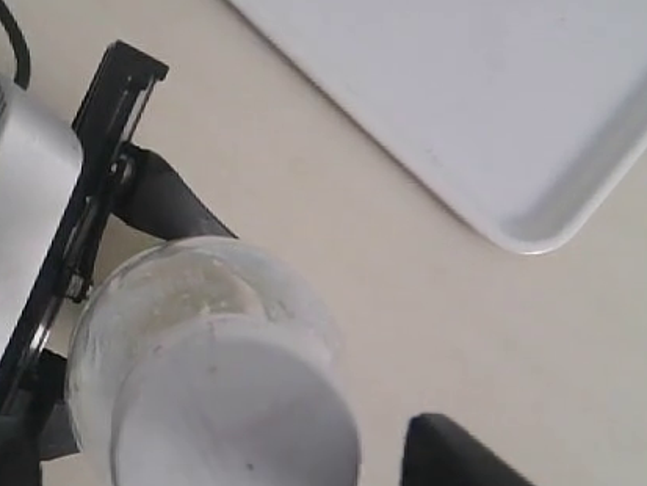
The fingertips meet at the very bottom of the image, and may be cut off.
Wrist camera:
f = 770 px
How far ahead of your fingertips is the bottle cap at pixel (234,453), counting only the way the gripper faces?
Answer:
0.6 centimetres.
